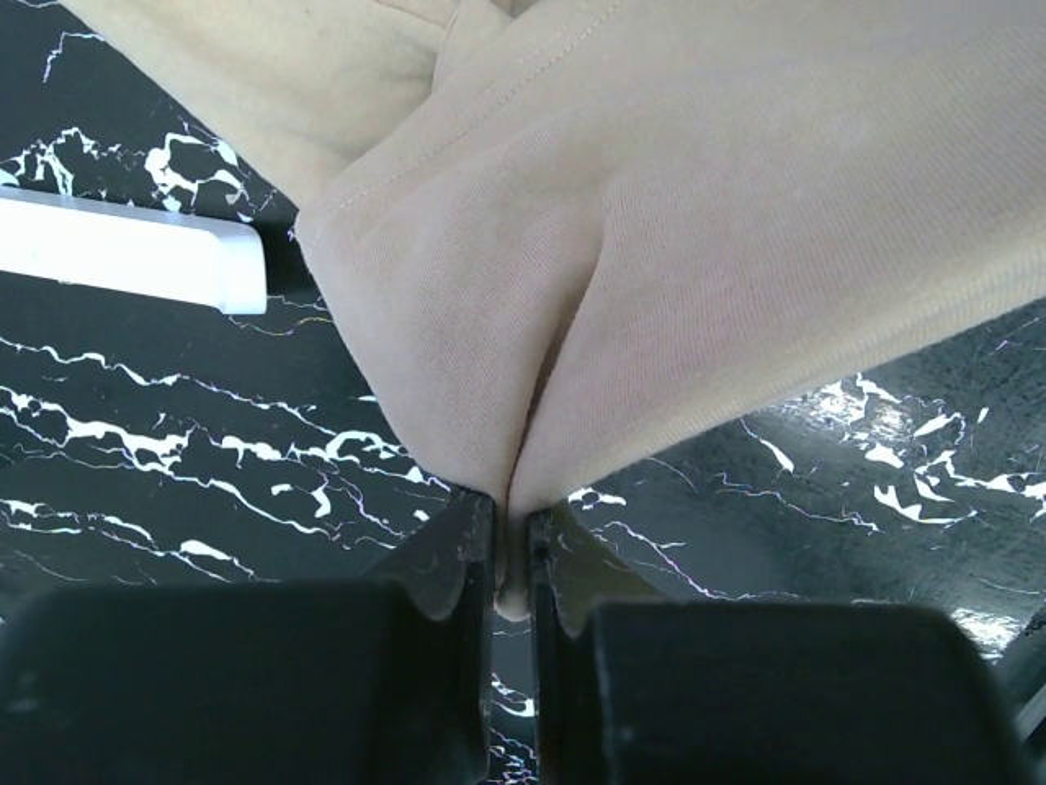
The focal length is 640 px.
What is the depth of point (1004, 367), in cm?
22.4
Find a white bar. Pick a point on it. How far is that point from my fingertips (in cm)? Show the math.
Where the fingertips would meet: pixel (517, 481), depth ≈ 14.9 cm
White bar: pixel (62, 237), depth ≈ 23.9 cm
Forward = object depth − fingertip depth = 23.9 − 14.9 = 9.0 cm
Right of the fingertips ≈ -17.4 cm
Down from the fingertips ≈ -8.0 cm
Distance = √(forward² + right² + down²) = √(9.0² + (-17.4)² + (-8.0)²) = 21.2 cm
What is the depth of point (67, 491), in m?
0.319
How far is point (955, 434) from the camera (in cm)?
23.6
